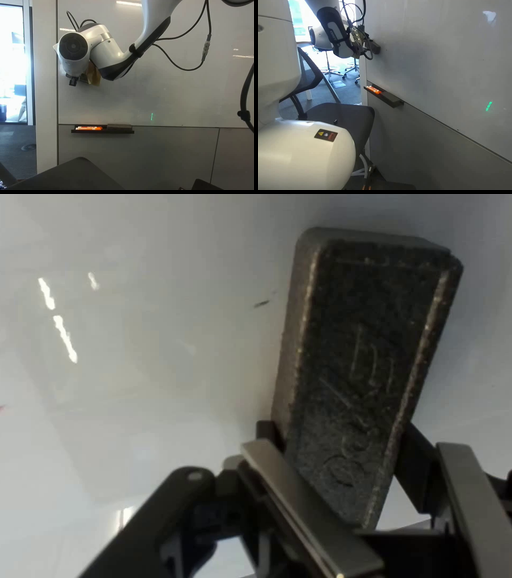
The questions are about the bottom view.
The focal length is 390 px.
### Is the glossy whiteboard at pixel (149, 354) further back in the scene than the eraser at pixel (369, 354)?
yes

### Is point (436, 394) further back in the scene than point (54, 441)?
yes

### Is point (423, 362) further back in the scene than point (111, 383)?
no

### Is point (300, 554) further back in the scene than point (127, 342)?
no

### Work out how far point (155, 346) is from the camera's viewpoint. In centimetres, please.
around 15.3 centimetres

